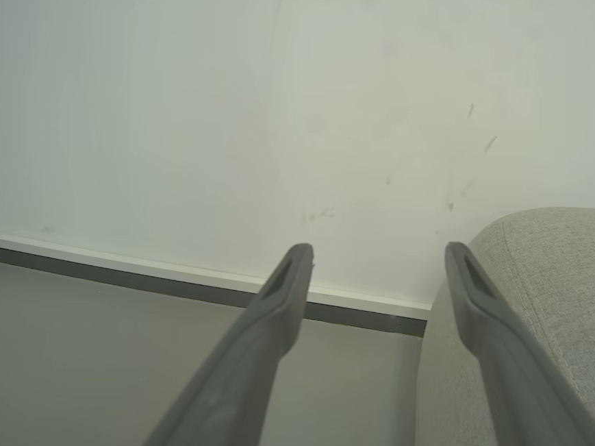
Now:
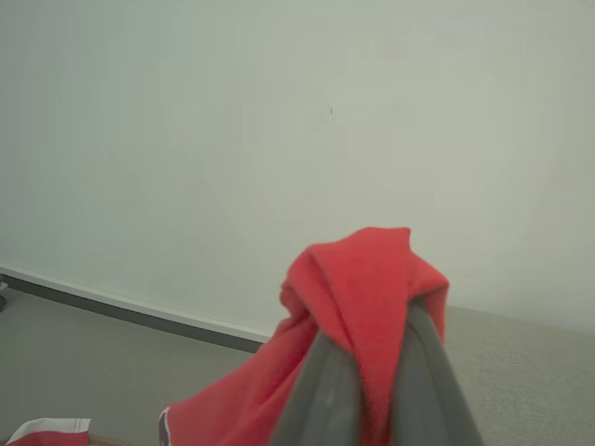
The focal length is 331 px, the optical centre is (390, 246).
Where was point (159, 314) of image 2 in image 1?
[122, 271]
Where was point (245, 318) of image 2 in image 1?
[240, 267]
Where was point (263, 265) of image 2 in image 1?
[254, 182]
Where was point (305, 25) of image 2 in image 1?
out of view
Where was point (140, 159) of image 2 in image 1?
[40, 23]
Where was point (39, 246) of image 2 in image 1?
out of view
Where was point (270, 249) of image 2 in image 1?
[261, 153]
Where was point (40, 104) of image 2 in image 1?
out of view
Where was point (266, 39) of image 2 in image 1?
out of view
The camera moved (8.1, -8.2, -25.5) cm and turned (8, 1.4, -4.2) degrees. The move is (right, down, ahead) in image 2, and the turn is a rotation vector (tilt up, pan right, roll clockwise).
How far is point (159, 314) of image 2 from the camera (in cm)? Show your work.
Match in image 1: (122, 271)
Lens distortion: too large to triangulate
Estimated depth ~ 79.9 cm
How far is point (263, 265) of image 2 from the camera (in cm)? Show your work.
Match in image 1: (254, 182)
Lens distortion: small
With the camera's turn undone = (254, 182) rotated by (-8, -1.4, 4.2) degrees = (250, 219)
Parallax in y = 219 - 265 = -46 px
Pixels from centre = 219 - 246 = -27 px
Depth = (focal length * move down - pixels from centre * move ahead) / parallax = (331 * (-8.2) - (-27) * (-25.5)) / (-46) = (-2714.2 - 688.5) / (-46) = -3402.7 / (-46) = 74.0 cm
